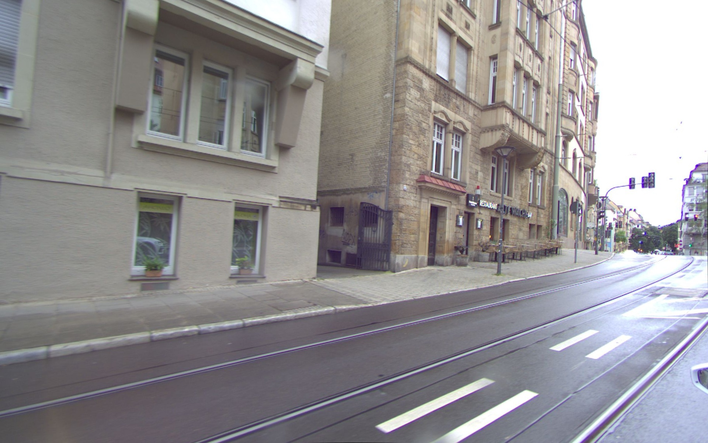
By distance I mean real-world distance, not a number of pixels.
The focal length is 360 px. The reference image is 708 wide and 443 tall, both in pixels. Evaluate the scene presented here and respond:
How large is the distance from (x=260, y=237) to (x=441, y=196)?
7610mm

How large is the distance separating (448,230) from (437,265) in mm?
2079

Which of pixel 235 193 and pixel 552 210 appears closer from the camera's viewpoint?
pixel 235 193

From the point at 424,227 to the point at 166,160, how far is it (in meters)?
8.75

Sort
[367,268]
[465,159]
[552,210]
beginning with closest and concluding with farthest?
[367,268], [465,159], [552,210]

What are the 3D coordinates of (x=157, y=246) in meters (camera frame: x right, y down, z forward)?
(-4.51, 0.48, 8.21)

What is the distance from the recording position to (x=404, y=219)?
1260 centimetres

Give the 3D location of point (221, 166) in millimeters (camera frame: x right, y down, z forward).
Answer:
(-3169, -1298, 8486)

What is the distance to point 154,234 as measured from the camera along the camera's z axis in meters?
8.17

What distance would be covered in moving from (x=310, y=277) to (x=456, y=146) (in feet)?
30.5

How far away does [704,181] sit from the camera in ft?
244

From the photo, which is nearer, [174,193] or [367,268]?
[174,193]

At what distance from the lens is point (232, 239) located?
30.5 feet

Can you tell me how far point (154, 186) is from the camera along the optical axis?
24.7 ft

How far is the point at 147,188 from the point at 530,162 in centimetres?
1813

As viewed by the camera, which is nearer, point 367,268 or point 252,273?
point 252,273

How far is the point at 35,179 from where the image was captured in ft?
21.0

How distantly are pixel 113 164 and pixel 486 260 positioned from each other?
1344 centimetres

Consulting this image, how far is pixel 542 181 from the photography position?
903 inches

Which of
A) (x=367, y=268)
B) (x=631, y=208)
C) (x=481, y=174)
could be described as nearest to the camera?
(x=367, y=268)

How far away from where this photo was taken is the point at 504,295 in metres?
8.27

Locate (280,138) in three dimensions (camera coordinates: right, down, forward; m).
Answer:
(-1.90, -2.07, 9.10)

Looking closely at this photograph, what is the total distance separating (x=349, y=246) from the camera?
45.4 feet
